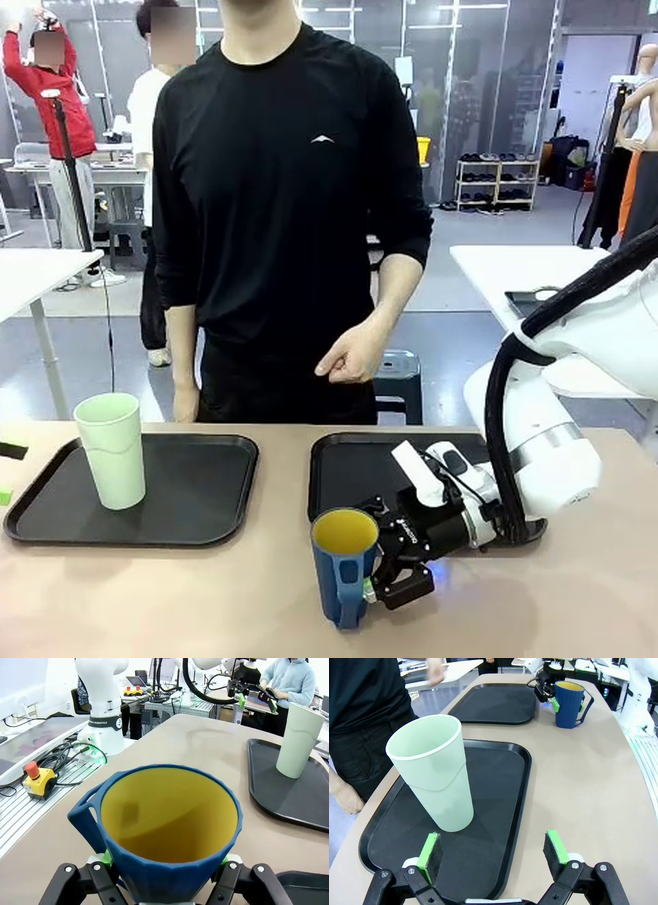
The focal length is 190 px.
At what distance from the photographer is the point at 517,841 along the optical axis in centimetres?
26.9

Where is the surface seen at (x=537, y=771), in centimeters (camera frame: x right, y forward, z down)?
(8.9, 36.4, -2.8)

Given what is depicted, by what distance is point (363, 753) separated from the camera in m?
0.423

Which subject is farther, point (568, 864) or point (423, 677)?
point (423, 677)

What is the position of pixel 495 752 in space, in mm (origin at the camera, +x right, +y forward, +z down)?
(5, 407, -70)

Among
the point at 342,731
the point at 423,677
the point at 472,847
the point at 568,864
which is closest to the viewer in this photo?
the point at 568,864

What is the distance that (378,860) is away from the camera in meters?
0.252

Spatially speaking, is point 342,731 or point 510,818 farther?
point 342,731

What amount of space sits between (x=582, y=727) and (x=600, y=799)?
0.257m

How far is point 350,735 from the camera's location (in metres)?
0.375

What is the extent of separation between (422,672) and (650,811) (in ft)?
4.873

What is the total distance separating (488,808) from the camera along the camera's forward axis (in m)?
0.310

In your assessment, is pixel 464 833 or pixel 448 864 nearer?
pixel 448 864

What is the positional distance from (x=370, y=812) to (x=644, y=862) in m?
0.521

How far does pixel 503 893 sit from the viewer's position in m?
0.218

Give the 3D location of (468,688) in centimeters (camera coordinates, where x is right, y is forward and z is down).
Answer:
(-10.9, 74.3, -42.5)

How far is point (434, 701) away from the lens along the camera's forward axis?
278.1 cm

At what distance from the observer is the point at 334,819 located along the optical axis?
4.535ft

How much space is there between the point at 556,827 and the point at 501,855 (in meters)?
0.097

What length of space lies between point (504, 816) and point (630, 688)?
802mm

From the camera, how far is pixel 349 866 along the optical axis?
24.3cm

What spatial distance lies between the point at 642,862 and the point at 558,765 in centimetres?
25.2

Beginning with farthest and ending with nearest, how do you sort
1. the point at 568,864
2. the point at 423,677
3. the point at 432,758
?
the point at 423,677 > the point at 432,758 > the point at 568,864
